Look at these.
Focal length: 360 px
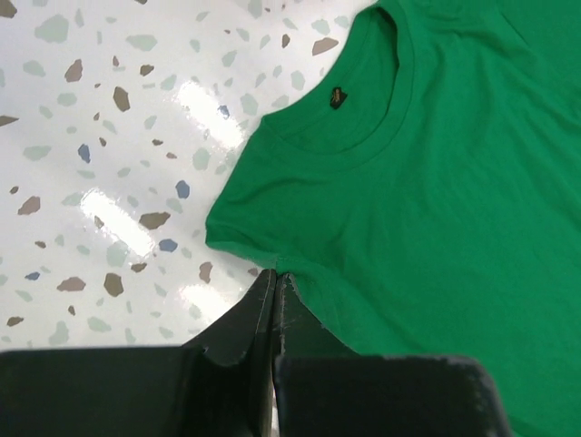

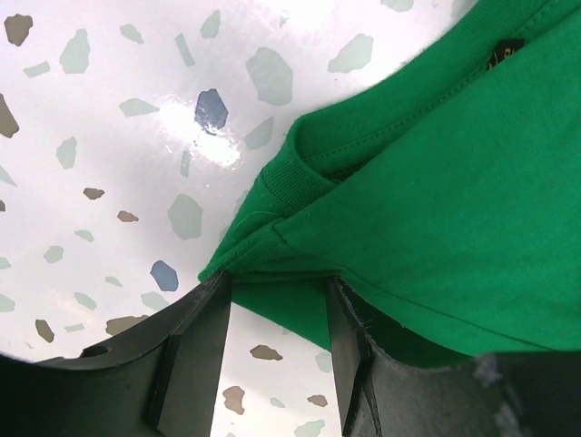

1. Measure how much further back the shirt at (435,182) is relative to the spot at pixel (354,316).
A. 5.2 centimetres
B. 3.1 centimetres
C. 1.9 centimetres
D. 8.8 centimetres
B
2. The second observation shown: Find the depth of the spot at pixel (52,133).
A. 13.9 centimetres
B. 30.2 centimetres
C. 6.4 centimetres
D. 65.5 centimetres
A
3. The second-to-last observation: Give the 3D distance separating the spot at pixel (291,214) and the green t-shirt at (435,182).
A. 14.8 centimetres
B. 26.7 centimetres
A
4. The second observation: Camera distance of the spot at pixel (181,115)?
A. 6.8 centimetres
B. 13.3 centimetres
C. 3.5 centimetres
B
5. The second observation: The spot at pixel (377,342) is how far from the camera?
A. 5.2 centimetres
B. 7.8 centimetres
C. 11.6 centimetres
B
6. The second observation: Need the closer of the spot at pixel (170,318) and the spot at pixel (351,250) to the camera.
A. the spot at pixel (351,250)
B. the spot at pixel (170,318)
B
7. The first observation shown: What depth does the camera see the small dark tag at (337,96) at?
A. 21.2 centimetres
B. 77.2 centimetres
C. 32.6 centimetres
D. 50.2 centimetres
C
